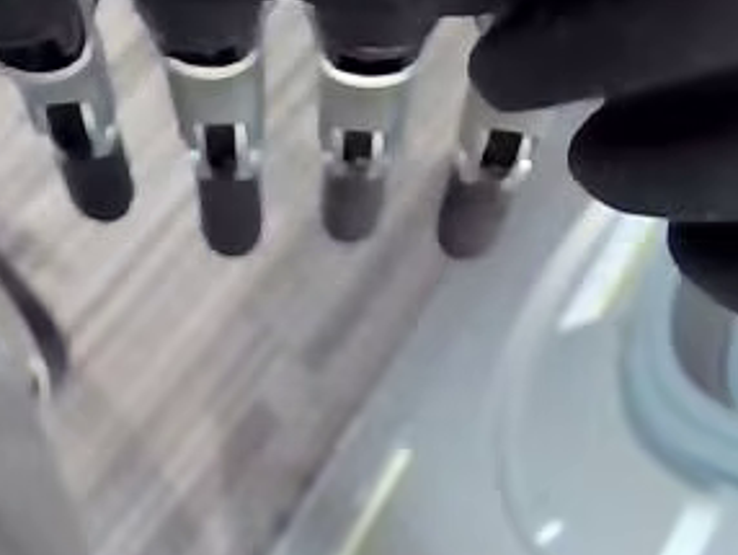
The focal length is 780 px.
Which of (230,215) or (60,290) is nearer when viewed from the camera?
(230,215)

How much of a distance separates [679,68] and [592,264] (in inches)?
18.24

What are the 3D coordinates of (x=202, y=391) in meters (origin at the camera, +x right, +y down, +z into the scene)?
(-0.131, 0.089, 0.607)

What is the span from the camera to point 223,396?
61.3 centimetres

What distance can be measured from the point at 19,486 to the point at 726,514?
256 millimetres

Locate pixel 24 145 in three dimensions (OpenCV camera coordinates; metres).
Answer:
(-0.259, -0.098, 0.591)

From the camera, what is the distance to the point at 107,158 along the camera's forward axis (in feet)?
0.48

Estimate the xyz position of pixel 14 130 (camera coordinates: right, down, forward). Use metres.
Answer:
(-0.266, -0.109, 0.591)

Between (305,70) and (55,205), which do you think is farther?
(305,70)

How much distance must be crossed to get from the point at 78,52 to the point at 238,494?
1.732 ft

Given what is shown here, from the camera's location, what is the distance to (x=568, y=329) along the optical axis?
0.48 m

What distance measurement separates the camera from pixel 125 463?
0.56 metres

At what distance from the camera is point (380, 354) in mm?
689

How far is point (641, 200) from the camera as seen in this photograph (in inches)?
3.28

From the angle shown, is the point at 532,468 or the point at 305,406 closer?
the point at 532,468

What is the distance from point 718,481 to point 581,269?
0.22 meters

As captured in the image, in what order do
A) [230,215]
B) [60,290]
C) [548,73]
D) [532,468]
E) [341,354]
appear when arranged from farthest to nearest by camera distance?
[341,354], [60,290], [532,468], [230,215], [548,73]

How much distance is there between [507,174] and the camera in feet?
0.41

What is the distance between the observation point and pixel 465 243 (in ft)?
0.45

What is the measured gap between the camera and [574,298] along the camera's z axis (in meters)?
0.51

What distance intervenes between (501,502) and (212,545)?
0.897 ft

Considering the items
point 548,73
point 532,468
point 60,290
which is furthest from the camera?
point 60,290

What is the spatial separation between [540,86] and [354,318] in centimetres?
60.8
